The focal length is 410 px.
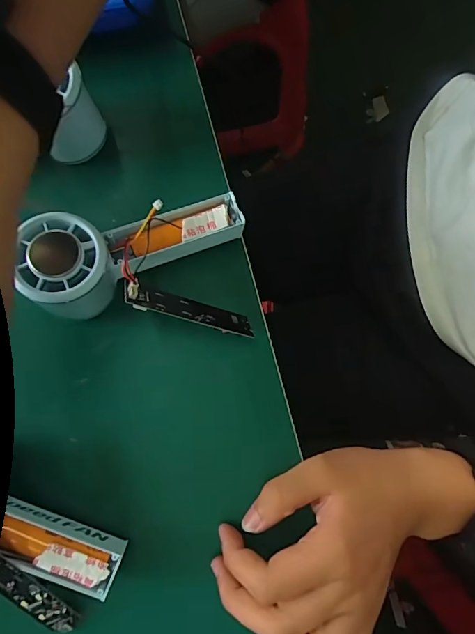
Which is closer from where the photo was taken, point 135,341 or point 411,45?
point 135,341

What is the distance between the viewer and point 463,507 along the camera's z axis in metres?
0.28

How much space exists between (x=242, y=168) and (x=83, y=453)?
3.120 feet

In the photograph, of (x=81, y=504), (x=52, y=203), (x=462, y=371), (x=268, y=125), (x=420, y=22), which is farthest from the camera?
(x=420, y=22)

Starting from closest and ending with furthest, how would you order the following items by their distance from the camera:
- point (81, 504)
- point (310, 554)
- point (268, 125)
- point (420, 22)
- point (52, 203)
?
point (310, 554) → point (81, 504) → point (52, 203) → point (268, 125) → point (420, 22)

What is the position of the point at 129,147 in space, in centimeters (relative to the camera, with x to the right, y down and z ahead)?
(-8.6, -13.4, 32.5)

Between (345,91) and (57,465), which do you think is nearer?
(57,465)

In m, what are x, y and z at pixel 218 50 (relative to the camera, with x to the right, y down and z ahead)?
(-0.036, -0.496, 0.764)

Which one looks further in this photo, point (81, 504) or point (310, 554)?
point (81, 504)

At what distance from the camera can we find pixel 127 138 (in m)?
0.32

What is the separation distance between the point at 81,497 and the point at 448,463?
253 mm

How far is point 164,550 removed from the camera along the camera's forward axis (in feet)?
0.88

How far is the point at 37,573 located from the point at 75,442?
0.08 meters

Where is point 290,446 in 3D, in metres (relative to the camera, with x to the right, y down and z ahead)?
(0.037, 0.090, 0.285)

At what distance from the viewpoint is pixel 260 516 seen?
0.26 metres

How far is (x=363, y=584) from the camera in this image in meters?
0.24

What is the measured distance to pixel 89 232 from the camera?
0.829 feet

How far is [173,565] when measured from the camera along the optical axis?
0.26 metres

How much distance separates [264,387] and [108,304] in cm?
12.7

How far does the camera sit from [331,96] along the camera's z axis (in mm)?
1597

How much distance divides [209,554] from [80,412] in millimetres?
128

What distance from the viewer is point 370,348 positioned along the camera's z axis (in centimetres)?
45.1

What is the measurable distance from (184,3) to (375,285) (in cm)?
50.4
